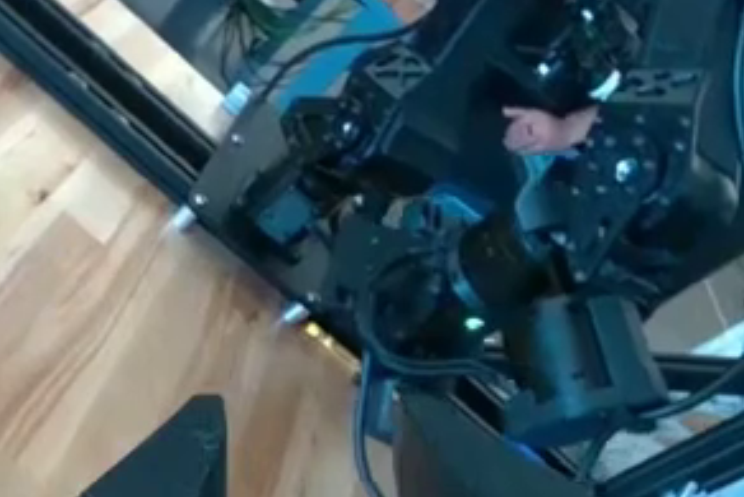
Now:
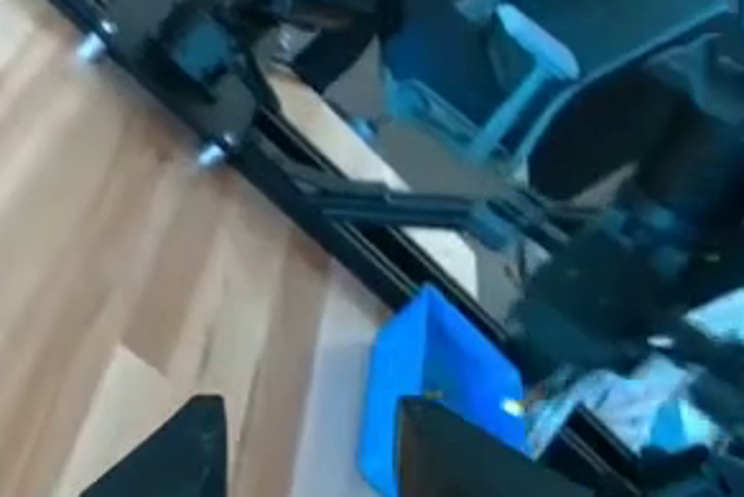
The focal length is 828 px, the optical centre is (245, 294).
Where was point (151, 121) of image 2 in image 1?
[239, 284]
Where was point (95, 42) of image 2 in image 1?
[186, 212]
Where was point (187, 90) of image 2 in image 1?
[271, 253]
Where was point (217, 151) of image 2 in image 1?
[301, 309]
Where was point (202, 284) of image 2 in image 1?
[291, 441]
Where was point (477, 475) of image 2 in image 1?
on the gripper
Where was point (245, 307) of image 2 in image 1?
[333, 462]
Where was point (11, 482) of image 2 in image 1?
out of view
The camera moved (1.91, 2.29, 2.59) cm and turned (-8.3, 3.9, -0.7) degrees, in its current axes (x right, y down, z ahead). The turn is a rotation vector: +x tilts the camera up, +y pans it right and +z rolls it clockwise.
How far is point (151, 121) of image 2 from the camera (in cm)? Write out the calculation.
In image 1: (239, 284)
Lens distortion: small
Corrected for the turn = (239, 284) rotated by (8.3, -3.9, 0.7) degrees = (183, 162)
Parallax in y = 162 - 121 = 41 px
Pixels from centre = 162 - 294 = -132 px
Depth = (focal length × move down - pixels from centre × move ahead) / parallax = (828 × 2.29 - (-132) × 2.59) / 41 = (1896.12 - (-341.88)) / 41 = 2238 / 41 = 54.6 cm
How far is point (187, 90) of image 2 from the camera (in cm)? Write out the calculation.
In image 1: (271, 253)
Lens distortion: small
Corrected for the turn = (271, 253) rotated by (8.3, -3.9, 0.7) degrees = (216, 131)
Parallax in y = 131 - 90 = 41 px
Pixels from centre = 131 - 294 = -163 px
Depth = (focal length × move down - pixels from centre × move ahead) / parallax = (828 × 2.29 - (-163) × 2.59) / 41 = (1896.12 - (-422.17)) / 41 = 2318.29 / 41 = 56.5 cm
